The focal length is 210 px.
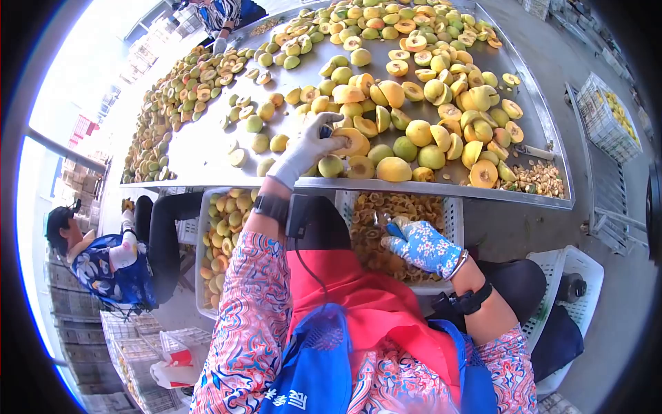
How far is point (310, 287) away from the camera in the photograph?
44.2cm

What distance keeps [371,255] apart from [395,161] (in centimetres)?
33.6

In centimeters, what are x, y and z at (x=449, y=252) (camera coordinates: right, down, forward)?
(16.2, 6.0, 28.3)

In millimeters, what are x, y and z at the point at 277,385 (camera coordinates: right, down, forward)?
(-69, 189, 166)

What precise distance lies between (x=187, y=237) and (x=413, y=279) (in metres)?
1.009

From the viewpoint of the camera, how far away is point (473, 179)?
36.4cm

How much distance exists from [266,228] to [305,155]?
0.453 ft

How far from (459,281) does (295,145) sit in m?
0.349

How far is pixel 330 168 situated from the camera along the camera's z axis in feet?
1.428

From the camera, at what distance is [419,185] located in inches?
14.49

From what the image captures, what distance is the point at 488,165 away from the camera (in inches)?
13.89

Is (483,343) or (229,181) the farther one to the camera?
(229,181)

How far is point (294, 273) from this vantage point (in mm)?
465

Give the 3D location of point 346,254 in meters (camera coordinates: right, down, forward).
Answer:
(0.014, 0.096, 0.487)

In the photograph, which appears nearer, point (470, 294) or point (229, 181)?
point (470, 294)

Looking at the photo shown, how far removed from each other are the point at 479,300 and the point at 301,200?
31.8 centimetres

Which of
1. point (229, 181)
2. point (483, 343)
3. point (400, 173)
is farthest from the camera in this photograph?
point (229, 181)

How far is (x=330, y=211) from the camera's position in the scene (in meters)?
0.548

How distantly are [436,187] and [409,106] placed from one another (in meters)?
0.255

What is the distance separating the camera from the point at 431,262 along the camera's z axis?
0.951ft

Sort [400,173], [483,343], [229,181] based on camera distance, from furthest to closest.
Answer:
1. [229,181]
2. [400,173]
3. [483,343]

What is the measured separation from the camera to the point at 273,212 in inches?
12.91
